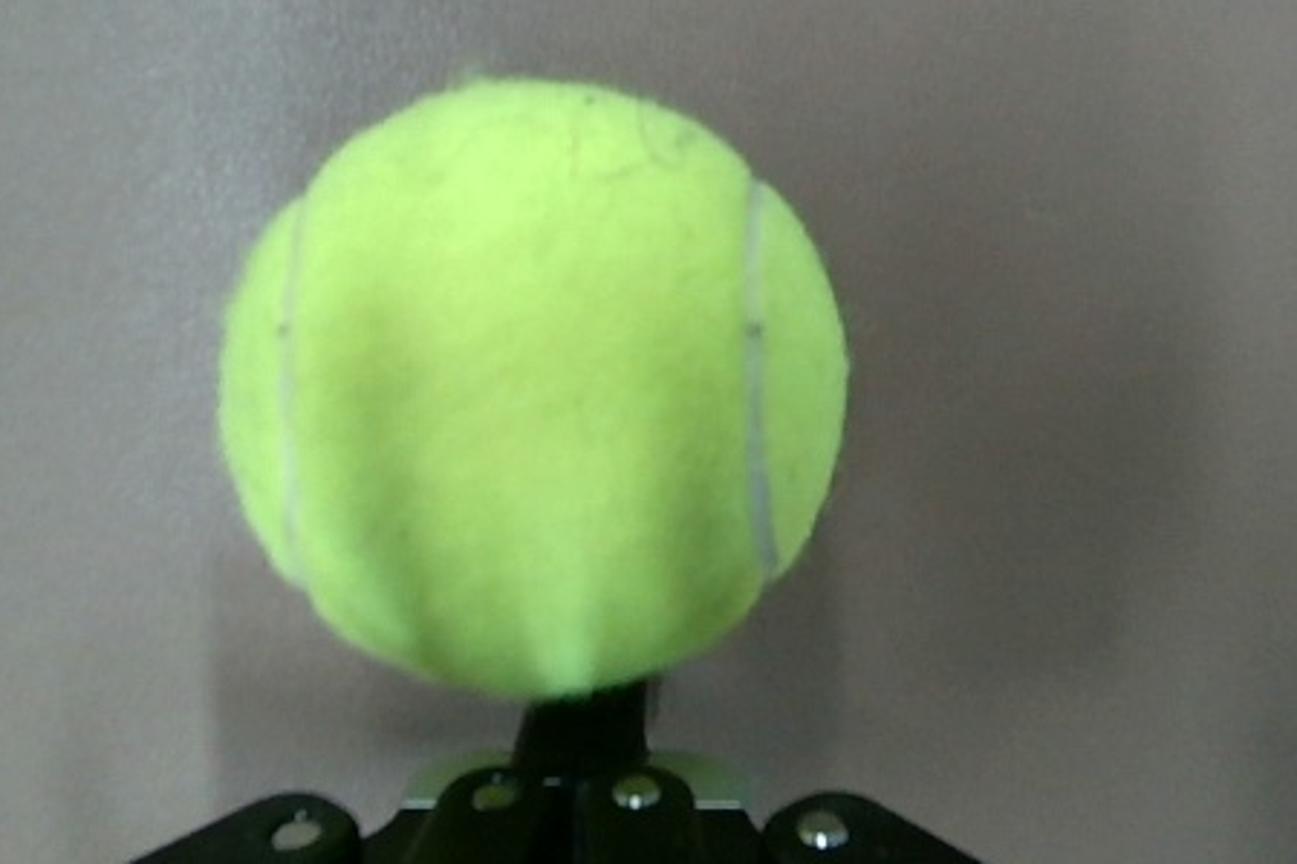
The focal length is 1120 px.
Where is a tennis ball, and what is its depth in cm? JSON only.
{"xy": [532, 405], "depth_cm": 10.6}
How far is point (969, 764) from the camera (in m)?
0.16
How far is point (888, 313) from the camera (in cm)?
15.6
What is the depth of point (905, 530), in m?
0.16
